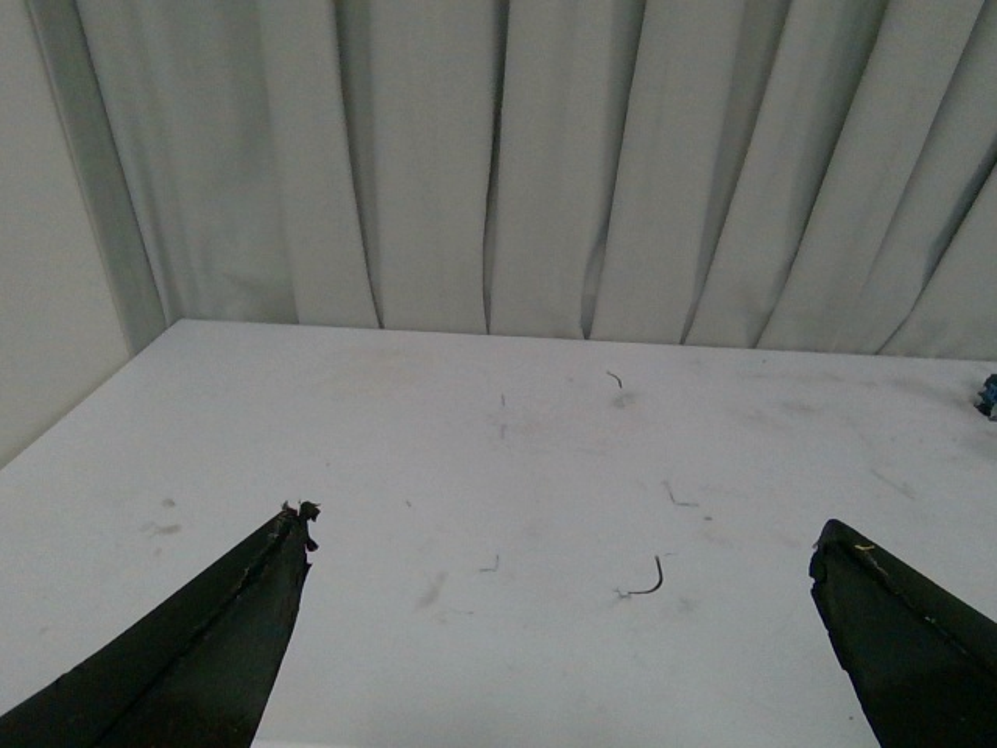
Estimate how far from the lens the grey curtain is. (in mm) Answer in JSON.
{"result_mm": 589}
